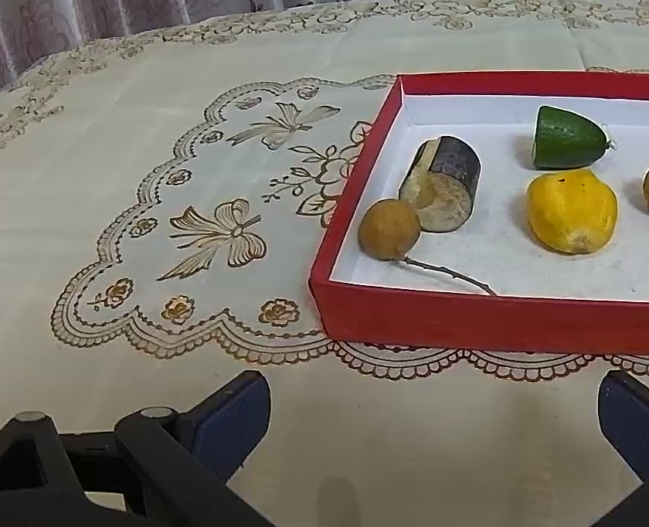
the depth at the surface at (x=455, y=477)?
7.1 inches
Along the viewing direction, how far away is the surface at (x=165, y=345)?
10.0 inches
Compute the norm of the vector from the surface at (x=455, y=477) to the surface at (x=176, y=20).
38.9 inches
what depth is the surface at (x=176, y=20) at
38.0 inches
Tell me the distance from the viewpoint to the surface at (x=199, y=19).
38.9 inches
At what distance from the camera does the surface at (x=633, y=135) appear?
11.9 inches
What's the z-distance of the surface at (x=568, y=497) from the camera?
6.4 inches
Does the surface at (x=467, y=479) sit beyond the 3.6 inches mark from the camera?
yes
